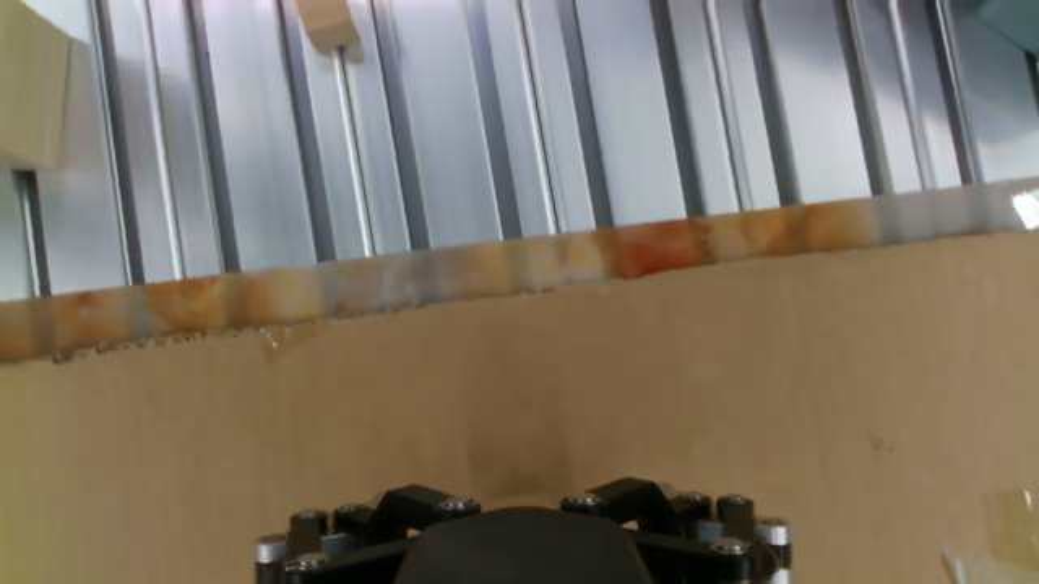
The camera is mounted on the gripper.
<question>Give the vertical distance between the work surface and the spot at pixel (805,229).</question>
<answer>Its height is 0.0 cm.</answer>
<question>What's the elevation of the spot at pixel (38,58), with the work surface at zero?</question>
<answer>Its height is 2.6 cm.</answer>
